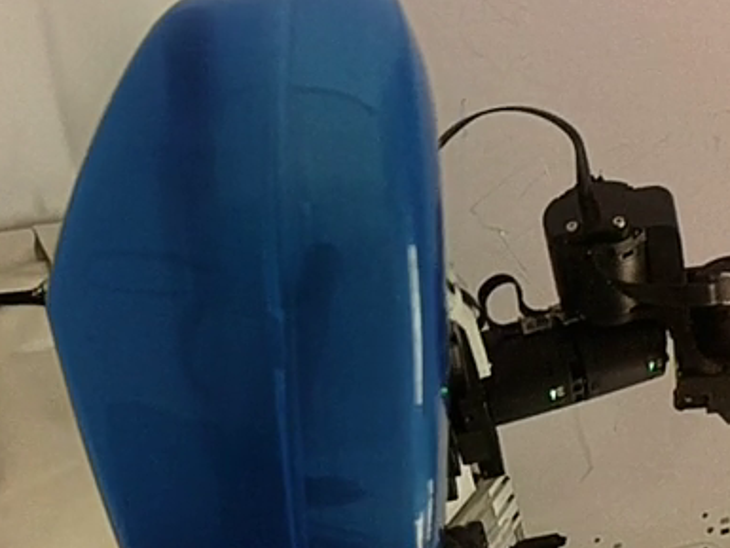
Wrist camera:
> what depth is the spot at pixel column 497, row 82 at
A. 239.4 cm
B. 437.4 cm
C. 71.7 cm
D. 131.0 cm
C
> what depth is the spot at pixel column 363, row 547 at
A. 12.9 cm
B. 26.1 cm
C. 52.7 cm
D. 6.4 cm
D
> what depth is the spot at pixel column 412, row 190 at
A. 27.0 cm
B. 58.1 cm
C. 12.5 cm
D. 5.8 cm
D
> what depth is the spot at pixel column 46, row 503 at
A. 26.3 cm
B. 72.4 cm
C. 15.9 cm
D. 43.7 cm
A
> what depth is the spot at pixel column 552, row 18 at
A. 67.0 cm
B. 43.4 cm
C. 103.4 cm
A
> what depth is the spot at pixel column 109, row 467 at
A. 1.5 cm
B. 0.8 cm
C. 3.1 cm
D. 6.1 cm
D
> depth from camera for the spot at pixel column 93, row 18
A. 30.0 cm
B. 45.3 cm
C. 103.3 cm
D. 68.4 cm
B
